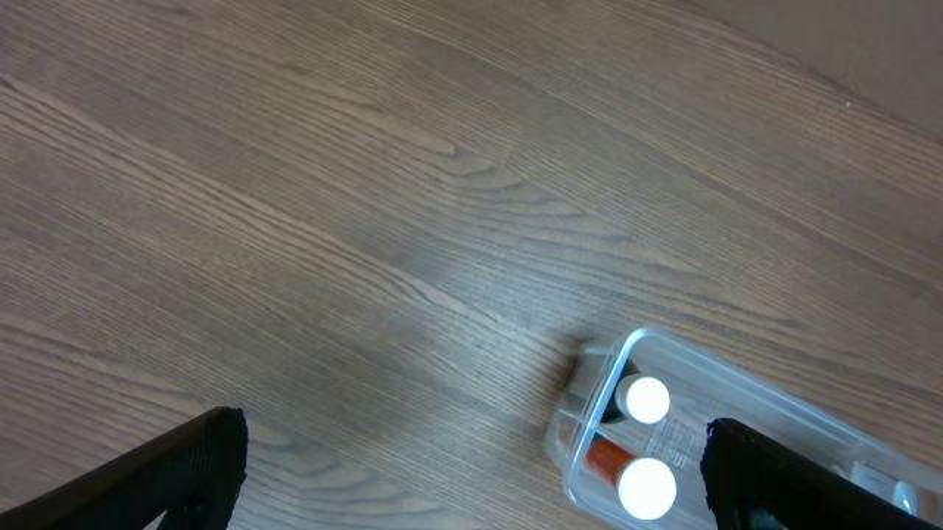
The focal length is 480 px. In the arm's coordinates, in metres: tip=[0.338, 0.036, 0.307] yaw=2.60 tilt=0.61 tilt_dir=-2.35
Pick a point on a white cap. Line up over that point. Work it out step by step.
White cap: at (646, 480)
Spot straight below the gripper: (412, 355)
Error right in the image ≈ 0.132 m
Error up in the image ≈ -0.066 m
Image right, in the arm's axes = (cos(yaw), sin(yaw)) = (cos(2.60), sin(2.60)) = (-0.857, 0.516)
Image up, in the arm's axes = (-sin(yaw), cos(yaw)) = (-0.516, -0.857)
Move = error right · image right + error up · image up = 0.132 · (-0.857, 0.516) + (-0.066) · (-0.516, -0.857) = (-0.079, 0.125) m
Target = tip + move = (0.338, 0.036) + (-0.079, 0.125) = (0.259, 0.161) m
Distance to move = √((-0.079)² + 0.125²) = 0.148 m
Lined up before the move (within 0.02 m)? 0.148 ≥ 0.02, so no
